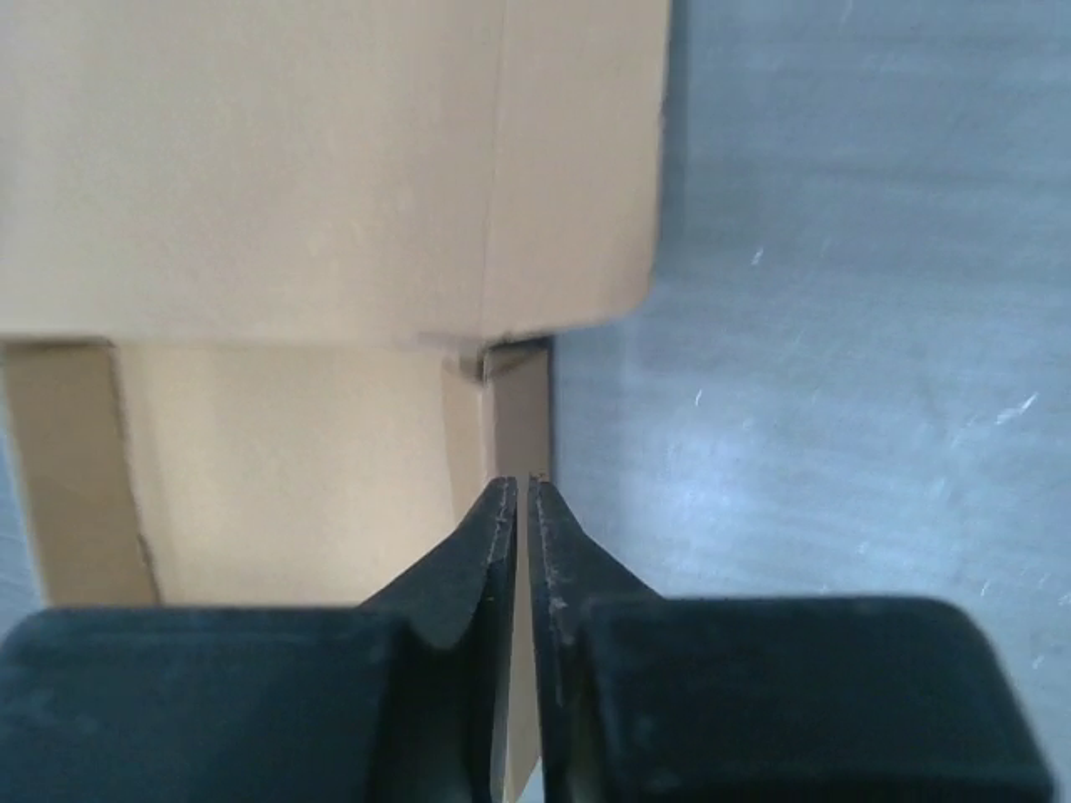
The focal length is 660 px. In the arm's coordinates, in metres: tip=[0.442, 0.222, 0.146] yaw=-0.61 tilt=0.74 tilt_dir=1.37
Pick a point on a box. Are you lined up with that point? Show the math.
Box: pixel (288, 218)
Going straight down, the gripper lands at: (629, 390)
Error right in the image ≈ -0.118 m
Error up in the image ≈ 0.068 m
Image right, in the arm's axes = (cos(yaw), sin(yaw)) = (cos(-0.61), sin(-0.61)) = (0.820, -0.573)
Image up, in the arm's axes = (-sin(yaw), cos(yaw)) = (0.573, 0.820)
Move = error right * image right + error up * image up = -0.118 * (0.820, -0.573) + 0.068 * (0.573, 0.820) = (-0.058, 0.123) m
Goal = tip + move = (0.442, 0.222) + (-0.058, 0.123) = (0.384, 0.345) m
Length of the move = sqrt((-0.058)^2 + 0.123^2) = 0.136 m
Lined up (within 0.02 m)? 0.136 >= 0.02, so no
